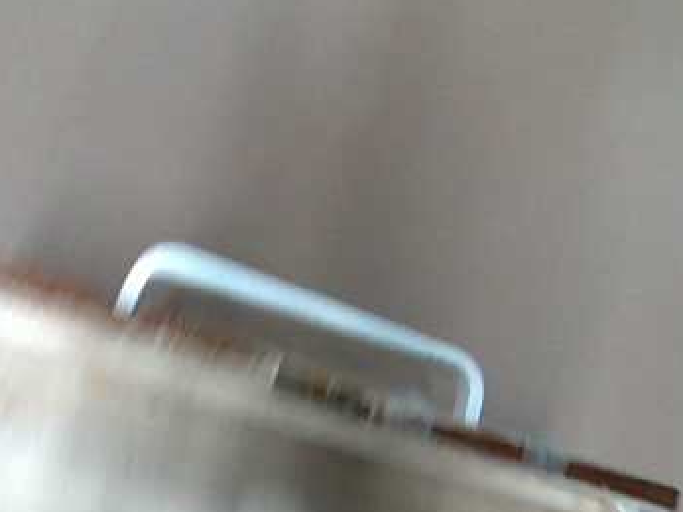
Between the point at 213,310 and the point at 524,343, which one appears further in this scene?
the point at 524,343

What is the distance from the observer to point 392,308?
19.38 inches

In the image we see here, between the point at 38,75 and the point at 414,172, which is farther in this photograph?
the point at 414,172

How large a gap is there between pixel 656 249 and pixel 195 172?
329 millimetres

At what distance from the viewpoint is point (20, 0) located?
441 millimetres

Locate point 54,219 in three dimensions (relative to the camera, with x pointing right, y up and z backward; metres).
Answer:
(-0.165, 0.022, -0.426)

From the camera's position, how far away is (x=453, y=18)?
1.778ft

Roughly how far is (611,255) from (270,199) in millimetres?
245

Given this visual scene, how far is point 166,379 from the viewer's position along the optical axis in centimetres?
34.3

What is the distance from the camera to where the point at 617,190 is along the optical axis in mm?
567

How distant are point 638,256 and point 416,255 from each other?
6.67 inches

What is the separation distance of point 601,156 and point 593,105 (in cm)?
3.6

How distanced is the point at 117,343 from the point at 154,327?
0.024 m

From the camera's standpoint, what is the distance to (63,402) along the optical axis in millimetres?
332

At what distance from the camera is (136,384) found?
1.138 feet

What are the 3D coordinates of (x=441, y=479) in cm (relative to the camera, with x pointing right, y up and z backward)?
(5.2, -11.6, -39.4)

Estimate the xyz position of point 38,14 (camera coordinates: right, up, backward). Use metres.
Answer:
(-0.177, 0.141, -0.443)

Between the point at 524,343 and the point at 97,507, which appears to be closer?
the point at 97,507

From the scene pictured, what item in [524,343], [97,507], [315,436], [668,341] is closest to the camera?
[97,507]

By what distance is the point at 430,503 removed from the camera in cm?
39.1

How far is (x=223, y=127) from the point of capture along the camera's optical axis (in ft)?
1.547

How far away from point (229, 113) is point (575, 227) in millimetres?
249

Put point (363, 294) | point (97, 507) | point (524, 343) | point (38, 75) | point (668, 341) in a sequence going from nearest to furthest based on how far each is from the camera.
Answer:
point (97, 507) → point (38, 75) → point (363, 294) → point (524, 343) → point (668, 341)
